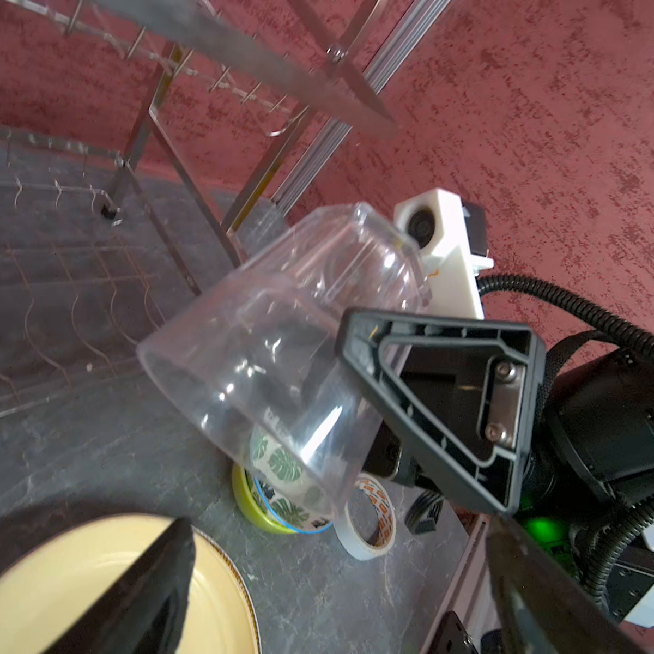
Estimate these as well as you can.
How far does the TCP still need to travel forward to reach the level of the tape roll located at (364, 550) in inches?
Close to 8.7 inches.
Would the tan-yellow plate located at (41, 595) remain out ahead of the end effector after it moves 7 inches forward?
No
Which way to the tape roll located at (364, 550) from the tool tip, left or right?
Going by the photo, right.
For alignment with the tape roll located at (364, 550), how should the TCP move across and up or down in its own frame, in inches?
The gripper should go 1.3 inches right and 13.3 inches down.
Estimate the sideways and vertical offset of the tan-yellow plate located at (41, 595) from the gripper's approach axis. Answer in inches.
It's 7.2 inches left and 6.0 inches down.
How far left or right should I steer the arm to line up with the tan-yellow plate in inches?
Estimate: 7.2 inches left.
